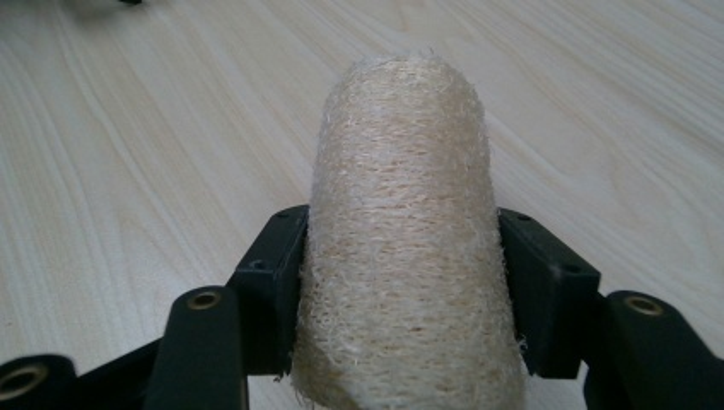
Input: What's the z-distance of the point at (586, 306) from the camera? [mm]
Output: 65 mm
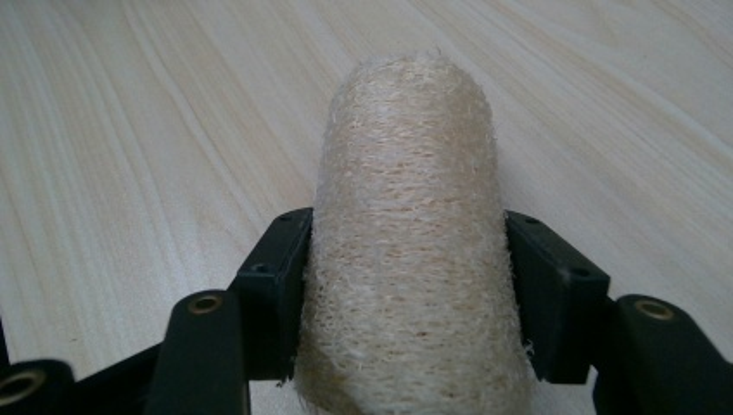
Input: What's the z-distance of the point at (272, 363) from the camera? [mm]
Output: 68 mm
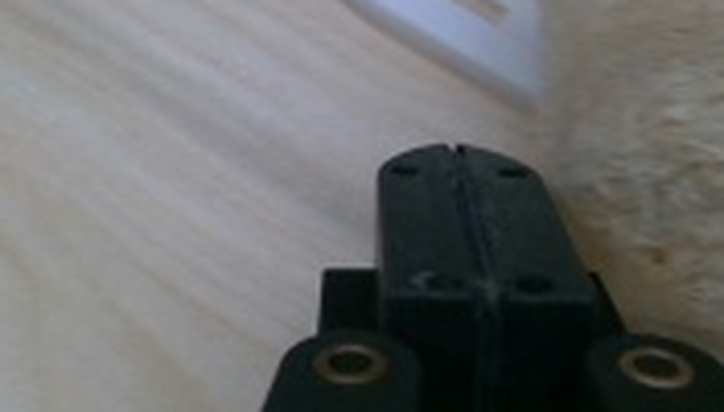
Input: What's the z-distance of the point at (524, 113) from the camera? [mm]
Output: 138 mm
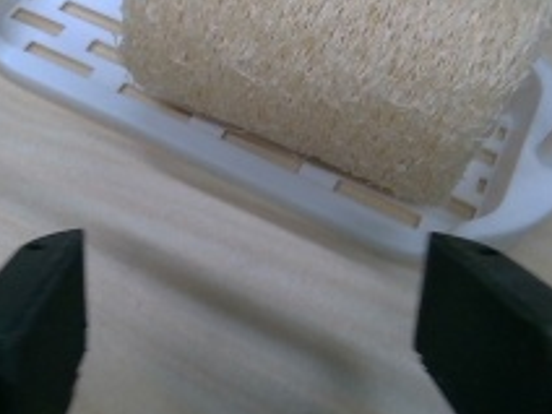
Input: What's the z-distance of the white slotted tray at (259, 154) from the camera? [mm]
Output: 147 mm
